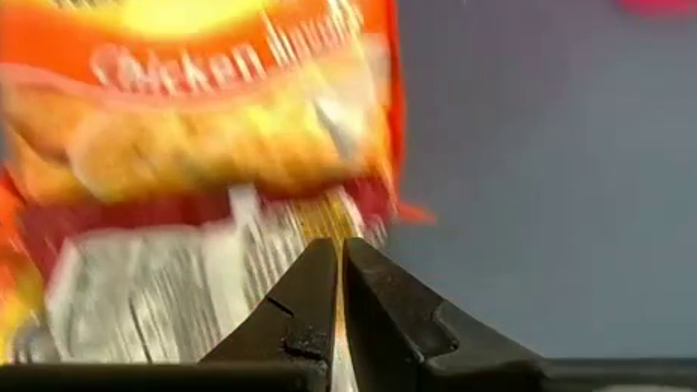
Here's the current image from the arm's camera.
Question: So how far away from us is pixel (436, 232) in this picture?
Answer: 17.7cm

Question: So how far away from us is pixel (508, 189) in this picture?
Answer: 17.6cm

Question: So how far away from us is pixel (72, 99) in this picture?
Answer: 12.7cm

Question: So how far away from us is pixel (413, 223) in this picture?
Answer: 17.6cm

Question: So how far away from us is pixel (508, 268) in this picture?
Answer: 17.8cm

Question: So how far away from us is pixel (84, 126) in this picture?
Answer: 12.8cm

